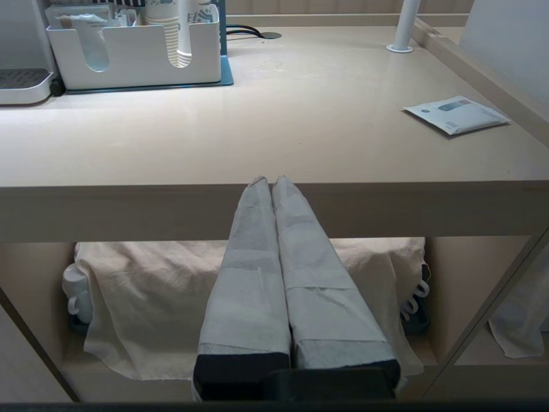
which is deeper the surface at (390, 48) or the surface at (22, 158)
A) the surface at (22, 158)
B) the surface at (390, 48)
B
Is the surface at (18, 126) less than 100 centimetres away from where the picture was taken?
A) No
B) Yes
B
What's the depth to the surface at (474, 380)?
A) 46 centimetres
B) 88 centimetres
B
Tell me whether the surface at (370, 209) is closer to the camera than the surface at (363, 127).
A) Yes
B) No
A
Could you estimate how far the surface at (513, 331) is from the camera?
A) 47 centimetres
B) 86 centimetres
B
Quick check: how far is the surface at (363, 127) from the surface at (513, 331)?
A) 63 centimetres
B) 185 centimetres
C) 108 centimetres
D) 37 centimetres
A
